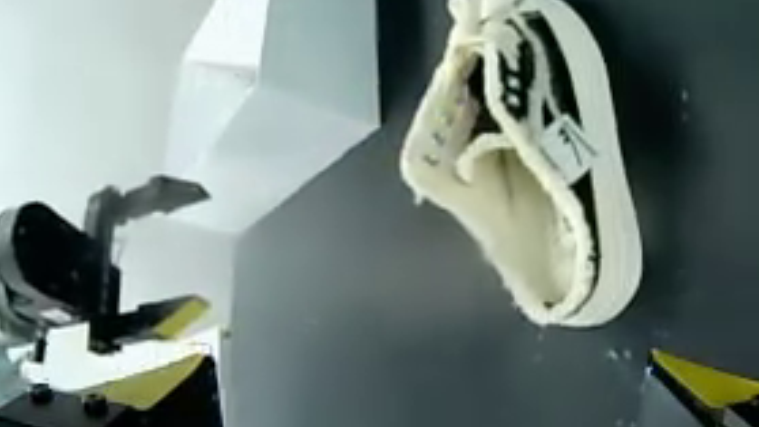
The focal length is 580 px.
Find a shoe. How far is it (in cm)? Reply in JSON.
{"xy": [523, 104], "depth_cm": 32.6}
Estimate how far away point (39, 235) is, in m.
0.34
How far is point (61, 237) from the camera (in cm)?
36.6
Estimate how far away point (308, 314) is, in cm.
61.4
